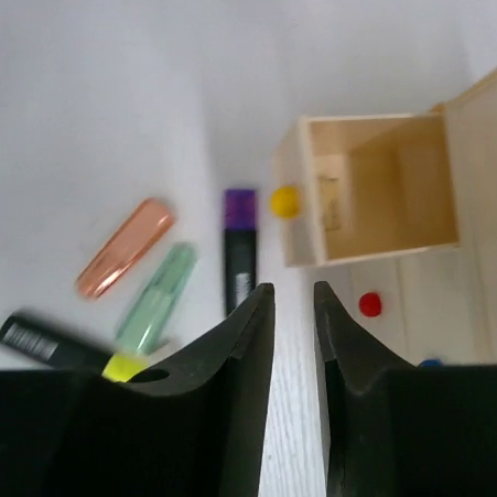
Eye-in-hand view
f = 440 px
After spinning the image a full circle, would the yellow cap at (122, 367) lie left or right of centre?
Left.
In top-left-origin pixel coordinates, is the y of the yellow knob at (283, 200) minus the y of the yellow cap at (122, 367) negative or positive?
Negative.
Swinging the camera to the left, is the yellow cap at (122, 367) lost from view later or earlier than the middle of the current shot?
Later.
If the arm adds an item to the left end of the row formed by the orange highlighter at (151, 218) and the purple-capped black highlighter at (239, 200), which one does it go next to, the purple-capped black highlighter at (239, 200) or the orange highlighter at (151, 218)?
The orange highlighter.
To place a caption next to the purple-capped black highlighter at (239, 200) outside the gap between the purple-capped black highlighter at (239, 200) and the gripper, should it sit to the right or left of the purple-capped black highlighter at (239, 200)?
Left.
